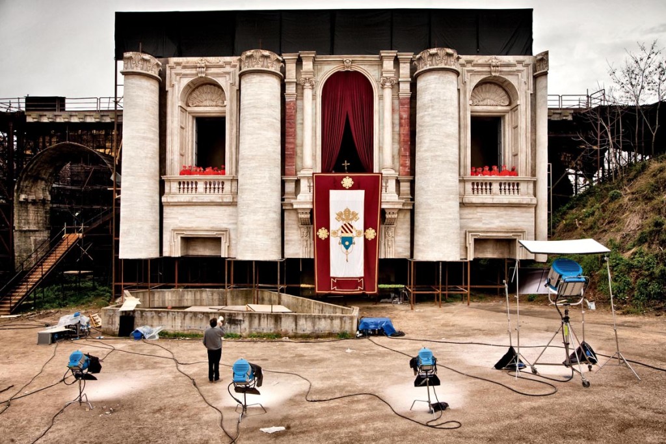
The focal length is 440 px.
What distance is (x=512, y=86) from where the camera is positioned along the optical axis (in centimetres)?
2411

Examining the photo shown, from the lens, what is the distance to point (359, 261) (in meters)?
22.1

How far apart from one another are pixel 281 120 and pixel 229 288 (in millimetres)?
9692

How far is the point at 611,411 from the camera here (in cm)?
870

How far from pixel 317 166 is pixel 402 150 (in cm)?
470

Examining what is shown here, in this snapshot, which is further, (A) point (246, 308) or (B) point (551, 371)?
(A) point (246, 308)

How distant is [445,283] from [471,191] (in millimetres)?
5246

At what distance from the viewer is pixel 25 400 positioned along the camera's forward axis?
10.4 m

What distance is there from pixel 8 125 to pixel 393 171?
26.2 m

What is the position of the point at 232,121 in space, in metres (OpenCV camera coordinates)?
(-5.64, -5.64, 24.50)

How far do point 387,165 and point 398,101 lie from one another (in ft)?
11.9

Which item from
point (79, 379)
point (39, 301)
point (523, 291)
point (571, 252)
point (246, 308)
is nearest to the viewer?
point (79, 379)

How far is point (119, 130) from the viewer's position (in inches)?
1179

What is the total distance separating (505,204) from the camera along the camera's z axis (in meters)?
23.2

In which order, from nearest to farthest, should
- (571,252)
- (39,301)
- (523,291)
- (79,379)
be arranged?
1. (79,379)
2. (571,252)
3. (523,291)
4. (39,301)

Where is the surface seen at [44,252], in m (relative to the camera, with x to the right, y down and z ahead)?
(-20.32, 2.18, 30.75)

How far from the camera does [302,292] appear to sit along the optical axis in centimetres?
2562

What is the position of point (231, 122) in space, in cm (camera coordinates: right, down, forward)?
(-568, -561, 2452)

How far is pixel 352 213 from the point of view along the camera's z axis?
22.2 m

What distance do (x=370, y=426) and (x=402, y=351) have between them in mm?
5818

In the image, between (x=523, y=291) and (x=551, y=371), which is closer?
(x=551, y=371)

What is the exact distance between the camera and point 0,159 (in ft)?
99.0

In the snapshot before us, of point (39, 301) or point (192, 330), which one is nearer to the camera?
point (192, 330)
